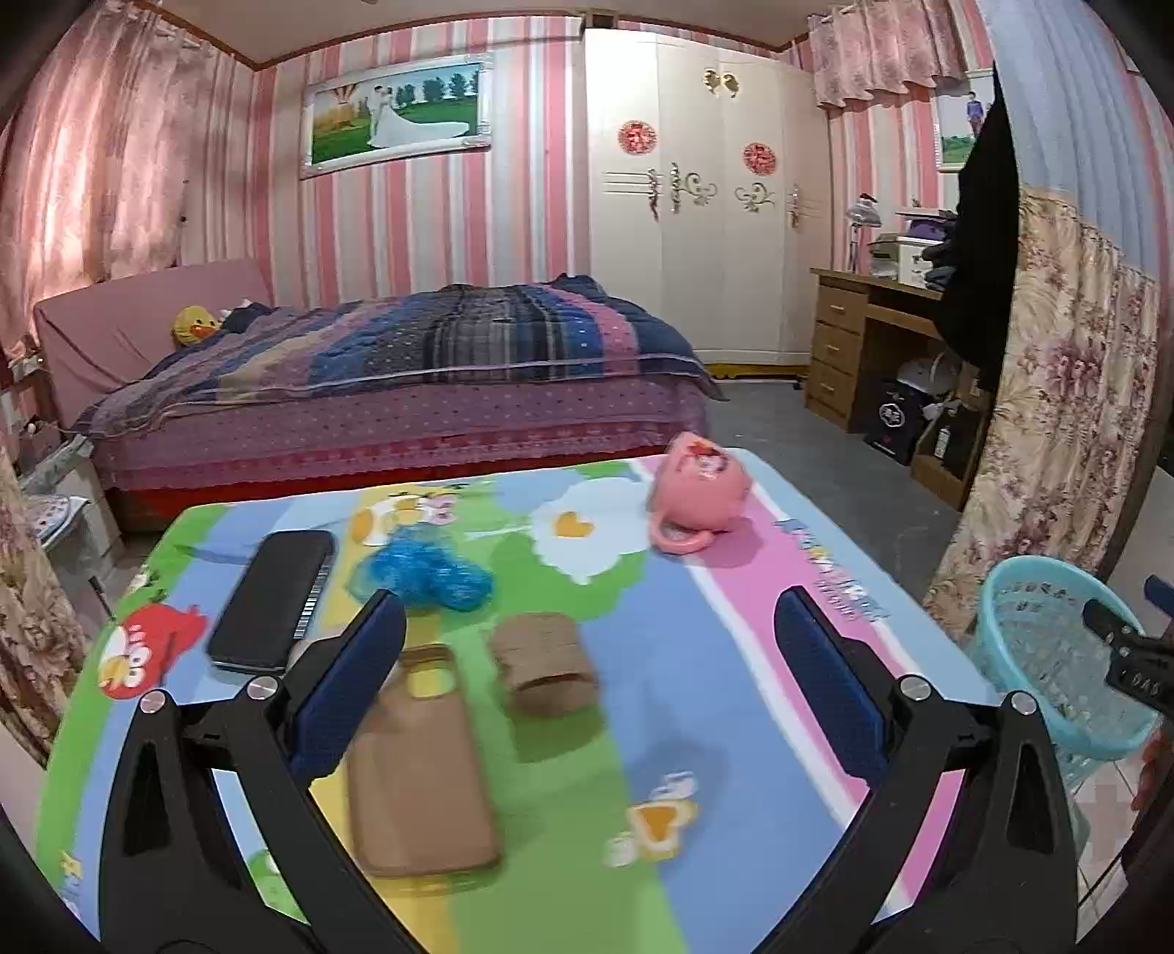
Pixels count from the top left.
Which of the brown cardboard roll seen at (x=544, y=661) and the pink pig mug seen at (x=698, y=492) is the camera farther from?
The pink pig mug
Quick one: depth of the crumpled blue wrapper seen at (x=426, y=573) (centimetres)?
28.8cm
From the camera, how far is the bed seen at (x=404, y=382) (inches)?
39.8in
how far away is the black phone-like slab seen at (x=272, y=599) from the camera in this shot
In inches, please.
10.9in
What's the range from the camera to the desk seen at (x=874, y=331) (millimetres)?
1669mm
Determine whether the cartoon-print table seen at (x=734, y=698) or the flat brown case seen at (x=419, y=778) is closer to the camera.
The flat brown case
